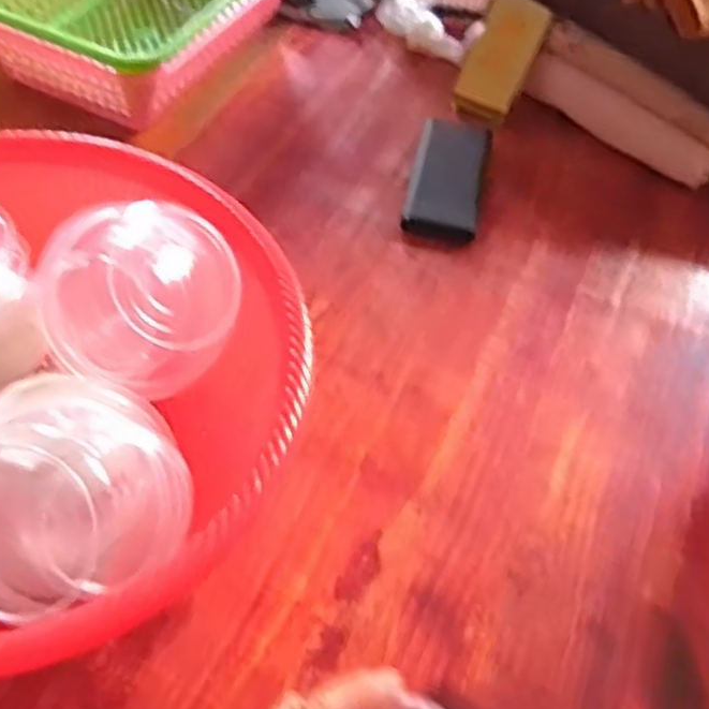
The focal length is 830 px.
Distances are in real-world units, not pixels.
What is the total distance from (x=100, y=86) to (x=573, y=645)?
57.3 cm

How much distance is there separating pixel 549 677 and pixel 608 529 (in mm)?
110

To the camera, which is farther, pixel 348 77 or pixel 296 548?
pixel 348 77

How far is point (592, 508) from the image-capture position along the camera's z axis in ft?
1.84

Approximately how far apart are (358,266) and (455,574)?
260mm

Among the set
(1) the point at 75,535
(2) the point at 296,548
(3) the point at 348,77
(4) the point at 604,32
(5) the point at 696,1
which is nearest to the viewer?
(1) the point at 75,535

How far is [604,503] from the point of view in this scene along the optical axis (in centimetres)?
56.5

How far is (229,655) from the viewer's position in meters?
0.47

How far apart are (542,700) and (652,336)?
11.94 inches

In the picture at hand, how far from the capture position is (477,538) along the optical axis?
536 mm

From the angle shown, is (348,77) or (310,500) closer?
(310,500)

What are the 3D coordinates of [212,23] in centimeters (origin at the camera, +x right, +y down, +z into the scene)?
(-12.8, -30.0, 73.5)

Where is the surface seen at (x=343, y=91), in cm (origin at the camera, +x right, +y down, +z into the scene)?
(-1.1, -26.0, 81.7)

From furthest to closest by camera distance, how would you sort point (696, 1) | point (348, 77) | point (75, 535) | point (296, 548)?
point (348, 77) → point (696, 1) → point (296, 548) → point (75, 535)

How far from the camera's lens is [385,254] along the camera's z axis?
679 millimetres

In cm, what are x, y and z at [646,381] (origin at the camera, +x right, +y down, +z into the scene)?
(21.3, 1.9, 63.4)

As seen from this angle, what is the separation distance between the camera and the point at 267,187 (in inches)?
28.09

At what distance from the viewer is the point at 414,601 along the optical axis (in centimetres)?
50.3

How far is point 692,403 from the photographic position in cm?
62.3

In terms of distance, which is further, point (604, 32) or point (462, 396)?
point (604, 32)

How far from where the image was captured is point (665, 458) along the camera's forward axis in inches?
23.35

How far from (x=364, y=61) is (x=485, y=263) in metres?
0.30

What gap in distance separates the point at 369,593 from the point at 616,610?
0.483 feet
